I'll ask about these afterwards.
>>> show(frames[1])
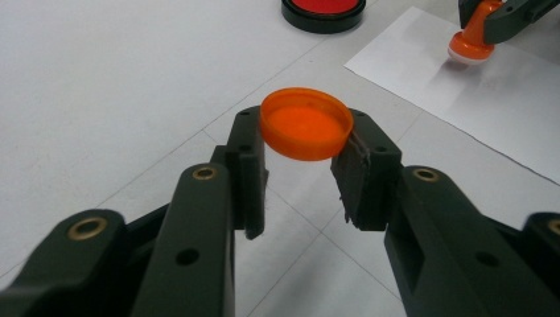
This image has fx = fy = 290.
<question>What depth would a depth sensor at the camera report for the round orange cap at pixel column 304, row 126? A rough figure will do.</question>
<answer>97 mm.</answer>
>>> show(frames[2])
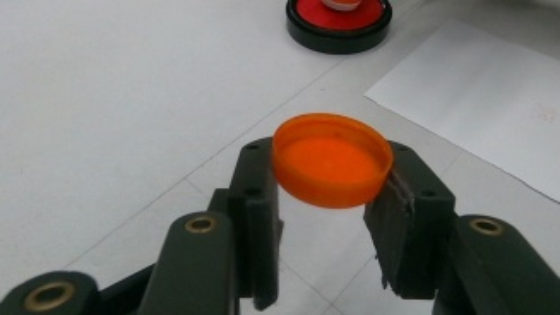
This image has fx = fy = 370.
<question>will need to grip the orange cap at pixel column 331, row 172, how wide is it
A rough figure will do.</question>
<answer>32 mm.</answer>
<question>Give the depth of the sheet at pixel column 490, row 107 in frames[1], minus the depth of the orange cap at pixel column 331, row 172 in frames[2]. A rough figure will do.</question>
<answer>85 mm.</answer>
